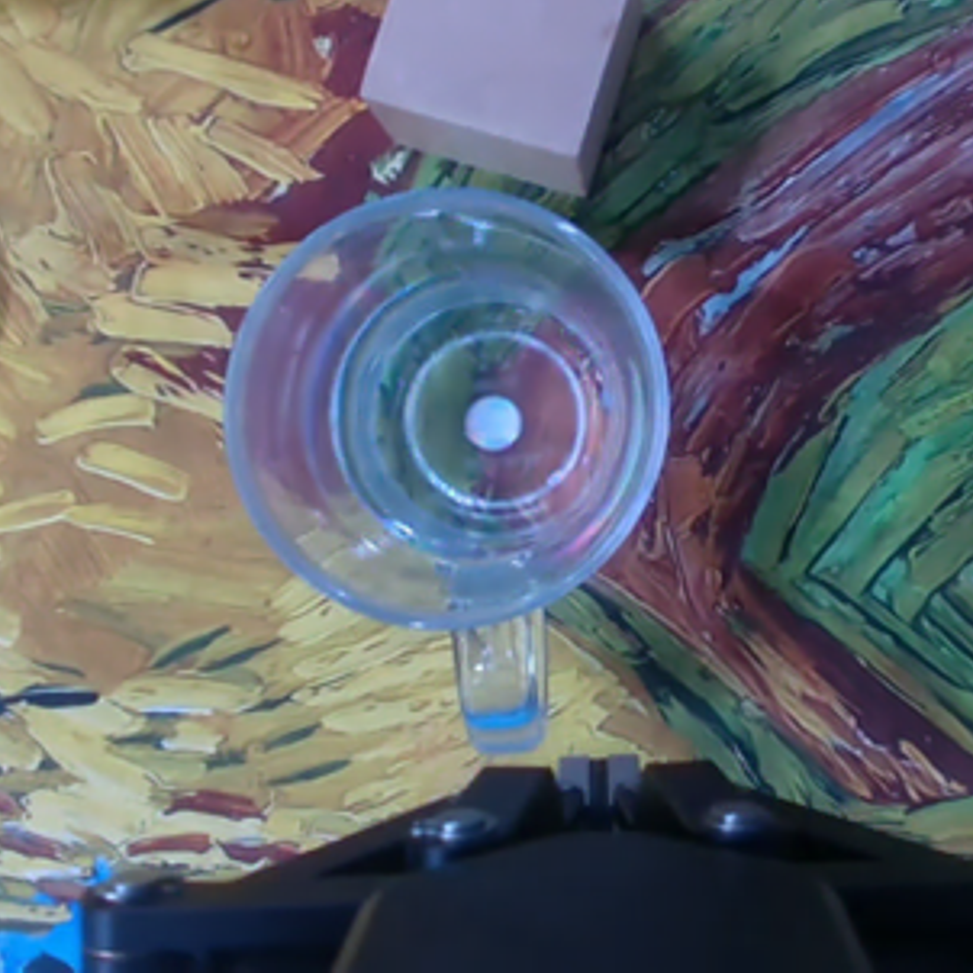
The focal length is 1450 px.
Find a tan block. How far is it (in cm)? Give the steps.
Position in the image: (504, 43)
Opposite edges: (390, 2), (621, 73)
Span in the image = √((621 − 390)² + (73 − 2)²) = 242 px
Real span ≈ 6.1 cm
Depth = focal length × real span / span in the image = 1450 × 6.1 / 242 = 36.5 cm
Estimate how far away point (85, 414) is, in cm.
42.7
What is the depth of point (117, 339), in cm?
42.7
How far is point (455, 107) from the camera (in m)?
0.37
